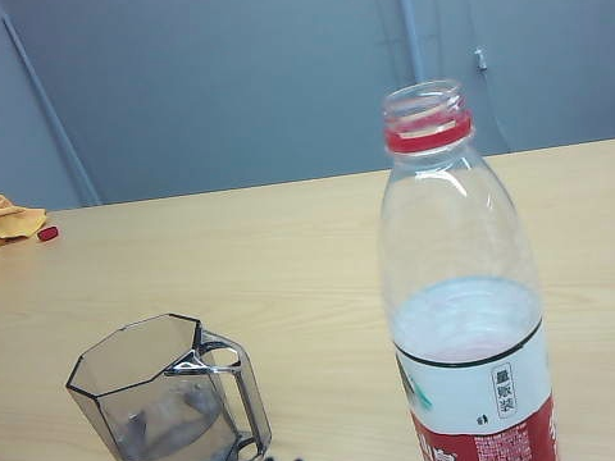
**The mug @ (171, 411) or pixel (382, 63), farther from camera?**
pixel (382, 63)

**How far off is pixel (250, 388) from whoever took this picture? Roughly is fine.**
34cm

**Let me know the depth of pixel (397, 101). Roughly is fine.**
21cm

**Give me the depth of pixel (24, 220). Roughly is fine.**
107cm

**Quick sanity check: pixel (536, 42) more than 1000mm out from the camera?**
yes

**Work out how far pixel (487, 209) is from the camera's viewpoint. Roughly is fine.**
21cm

